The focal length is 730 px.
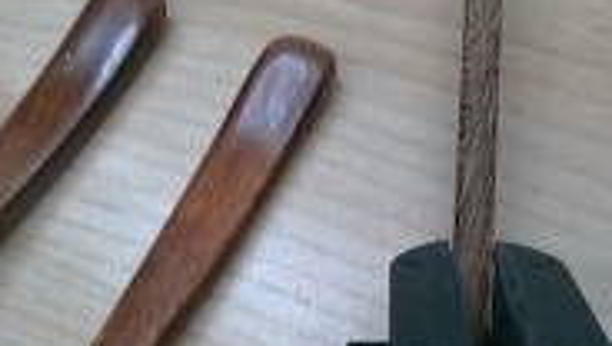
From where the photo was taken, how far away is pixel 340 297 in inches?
4.97

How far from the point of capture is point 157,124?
0.151 meters

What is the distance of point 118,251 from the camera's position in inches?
5.44

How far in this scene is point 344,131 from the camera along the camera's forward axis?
143mm

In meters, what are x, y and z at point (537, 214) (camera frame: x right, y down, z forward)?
(0.042, 0.007, 0.128)

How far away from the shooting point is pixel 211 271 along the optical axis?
0.128 meters

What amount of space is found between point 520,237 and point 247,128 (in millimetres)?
55

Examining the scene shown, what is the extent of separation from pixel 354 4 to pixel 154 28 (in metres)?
0.042

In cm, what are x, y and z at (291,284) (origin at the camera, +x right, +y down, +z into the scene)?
(-0.2, 2.0, 12.9)

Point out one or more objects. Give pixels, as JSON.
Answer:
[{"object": "single dark wooden chopstick", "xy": [477, 58]}]

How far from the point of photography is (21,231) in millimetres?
144

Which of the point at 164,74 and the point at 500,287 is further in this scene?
the point at 164,74

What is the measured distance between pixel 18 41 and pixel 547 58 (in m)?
0.112

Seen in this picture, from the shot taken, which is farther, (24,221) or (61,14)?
(61,14)

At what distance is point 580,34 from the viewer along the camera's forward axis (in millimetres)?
146

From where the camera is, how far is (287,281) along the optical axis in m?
0.129

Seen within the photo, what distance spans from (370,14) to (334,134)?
0.031 m

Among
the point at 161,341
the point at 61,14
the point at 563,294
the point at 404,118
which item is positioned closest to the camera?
the point at 563,294
